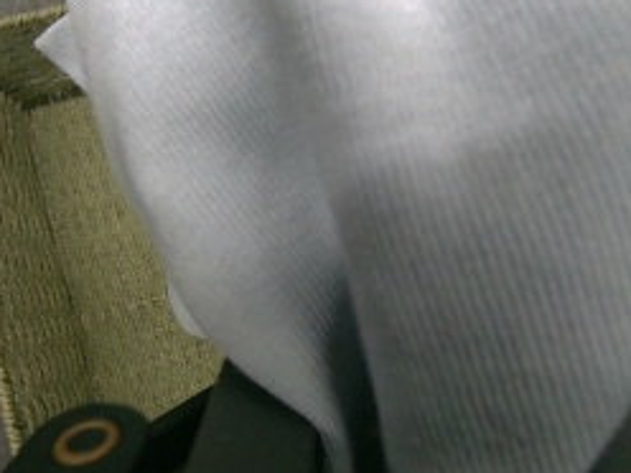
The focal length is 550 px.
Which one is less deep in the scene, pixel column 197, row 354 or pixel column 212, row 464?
Pixel column 212, row 464, by the look of it.
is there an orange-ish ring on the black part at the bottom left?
yes, there is
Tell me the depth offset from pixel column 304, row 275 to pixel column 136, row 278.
37.5cm farther.
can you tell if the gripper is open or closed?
no, the fabric hides too much of the gripper to tell.
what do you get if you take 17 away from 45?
45 minus 17 is 28.
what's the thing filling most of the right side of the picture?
it's a pale grey piece of fabric with fine ribbing.
